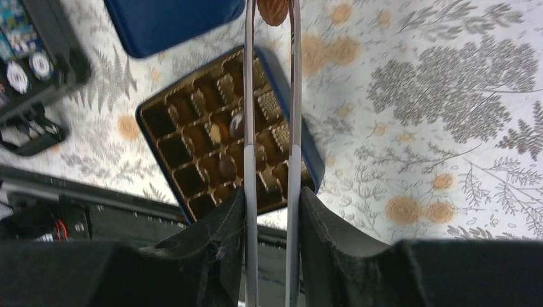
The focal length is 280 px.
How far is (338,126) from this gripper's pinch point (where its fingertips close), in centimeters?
20.7

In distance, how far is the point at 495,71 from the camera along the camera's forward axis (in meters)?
0.27

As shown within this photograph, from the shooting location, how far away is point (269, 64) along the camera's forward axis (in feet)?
0.97

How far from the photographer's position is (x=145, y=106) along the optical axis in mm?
340

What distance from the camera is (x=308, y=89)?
33.1 centimetres

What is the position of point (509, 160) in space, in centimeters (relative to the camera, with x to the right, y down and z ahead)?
(25.0, 0.4, 29.1)

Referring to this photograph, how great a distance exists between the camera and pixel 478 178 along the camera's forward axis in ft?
1.00

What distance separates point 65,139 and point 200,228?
0.51 metres

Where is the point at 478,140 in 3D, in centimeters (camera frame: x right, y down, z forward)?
(22.0, -1.8, 29.4)

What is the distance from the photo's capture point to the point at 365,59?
30.4 cm

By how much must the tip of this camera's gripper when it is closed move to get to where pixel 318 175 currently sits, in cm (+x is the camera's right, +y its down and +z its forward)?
(5.0, 0.3, 15.9)

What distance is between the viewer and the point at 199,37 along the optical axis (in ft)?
1.15

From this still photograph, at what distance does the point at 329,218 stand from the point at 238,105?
255mm

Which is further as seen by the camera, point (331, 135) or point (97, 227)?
point (97, 227)

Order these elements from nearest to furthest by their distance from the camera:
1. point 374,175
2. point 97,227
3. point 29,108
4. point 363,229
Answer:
point 374,175 < point 363,229 < point 29,108 < point 97,227

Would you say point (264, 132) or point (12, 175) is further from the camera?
point (12, 175)

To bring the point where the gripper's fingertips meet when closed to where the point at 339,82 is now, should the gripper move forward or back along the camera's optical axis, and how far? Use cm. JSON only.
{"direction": "forward", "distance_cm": 16.9}

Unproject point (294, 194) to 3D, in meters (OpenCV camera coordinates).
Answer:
(0.009, 0.017, 0.125)

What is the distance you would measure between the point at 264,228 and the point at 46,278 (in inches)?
15.23

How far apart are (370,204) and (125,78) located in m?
0.38

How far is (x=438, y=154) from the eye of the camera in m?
0.31

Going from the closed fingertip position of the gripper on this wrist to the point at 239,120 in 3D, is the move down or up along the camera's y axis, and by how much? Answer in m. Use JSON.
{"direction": "up", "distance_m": 0.062}

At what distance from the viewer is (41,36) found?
0.36m

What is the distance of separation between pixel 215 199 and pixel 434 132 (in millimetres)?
277

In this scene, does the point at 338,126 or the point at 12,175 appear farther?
the point at 12,175

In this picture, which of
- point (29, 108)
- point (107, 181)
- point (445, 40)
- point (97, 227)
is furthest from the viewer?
point (97, 227)

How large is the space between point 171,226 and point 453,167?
412 millimetres
